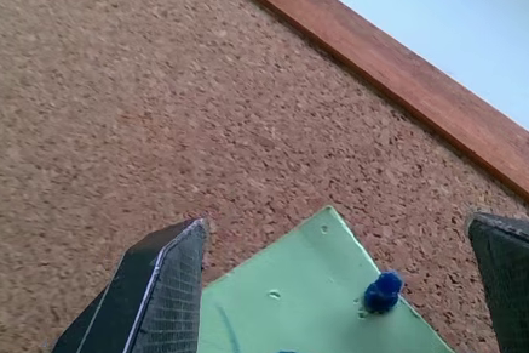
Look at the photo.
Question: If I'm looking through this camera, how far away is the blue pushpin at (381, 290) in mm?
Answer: 107

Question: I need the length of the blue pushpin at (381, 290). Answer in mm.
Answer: 11

